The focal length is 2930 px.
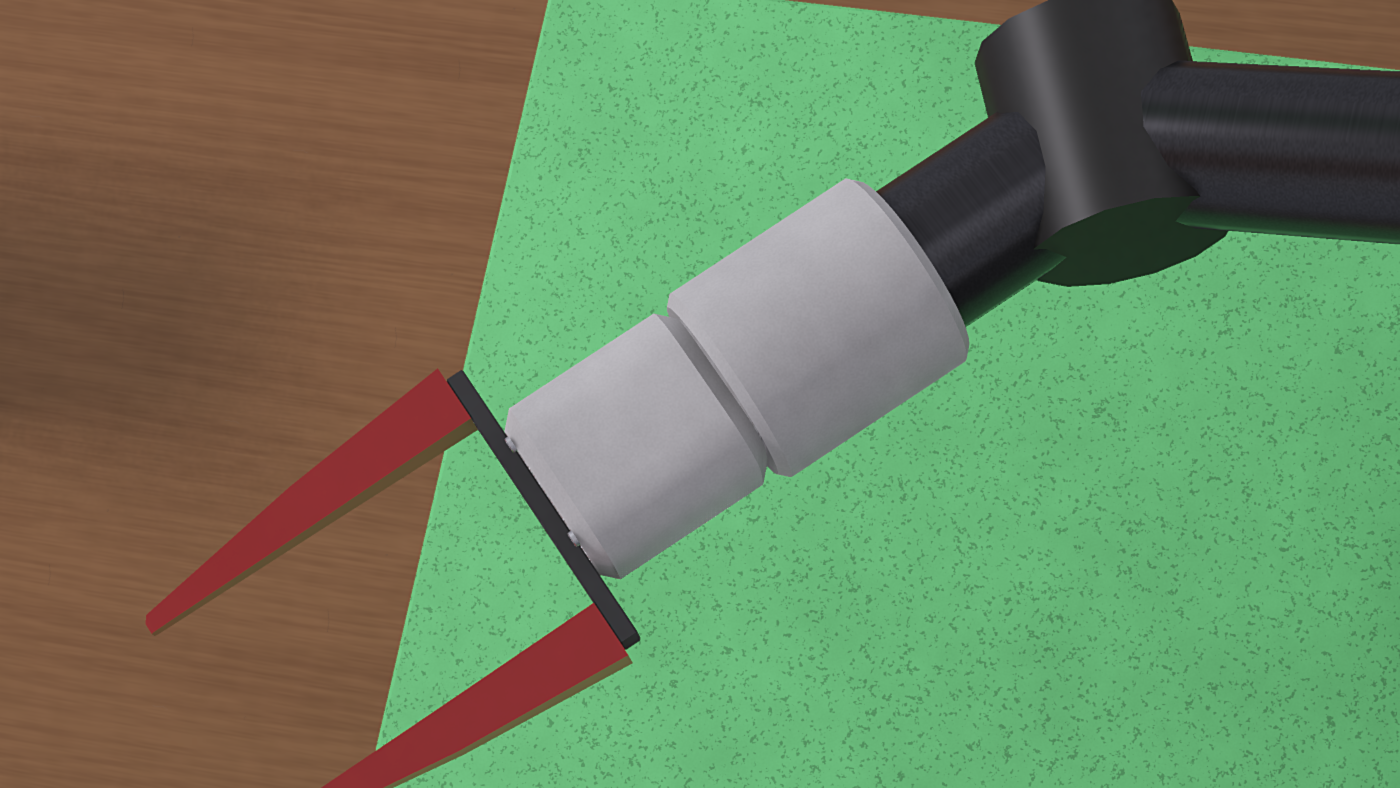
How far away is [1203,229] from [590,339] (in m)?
0.378

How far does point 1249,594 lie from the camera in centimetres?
112.3

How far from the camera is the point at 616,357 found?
0.857m

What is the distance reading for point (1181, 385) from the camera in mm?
1153

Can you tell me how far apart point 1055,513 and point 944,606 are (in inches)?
2.24

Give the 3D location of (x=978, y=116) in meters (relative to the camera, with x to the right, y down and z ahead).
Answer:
(0.114, -0.114, 1.201)

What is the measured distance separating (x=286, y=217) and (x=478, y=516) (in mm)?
1103

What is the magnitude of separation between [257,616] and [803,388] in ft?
4.466

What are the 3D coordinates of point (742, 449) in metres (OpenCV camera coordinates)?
(0.012, 0.016, 0.849)

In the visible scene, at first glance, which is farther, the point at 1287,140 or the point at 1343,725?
the point at 1343,725

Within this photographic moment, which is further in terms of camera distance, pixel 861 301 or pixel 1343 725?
pixel 1343 725

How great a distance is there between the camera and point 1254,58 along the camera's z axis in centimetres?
119.0

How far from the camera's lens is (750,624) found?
115.1 centimetres

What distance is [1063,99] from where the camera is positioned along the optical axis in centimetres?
86.1

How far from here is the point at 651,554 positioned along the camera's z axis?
0.869 m

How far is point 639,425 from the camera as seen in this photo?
84.9 cm

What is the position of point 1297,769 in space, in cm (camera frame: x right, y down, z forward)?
(22.4, 14.1, 110.0)

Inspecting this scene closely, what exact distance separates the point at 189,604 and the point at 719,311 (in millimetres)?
180

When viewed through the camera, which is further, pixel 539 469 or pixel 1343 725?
pixel 1343 725

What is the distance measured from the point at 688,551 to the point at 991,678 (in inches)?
5.15

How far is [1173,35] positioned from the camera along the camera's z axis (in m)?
0.875
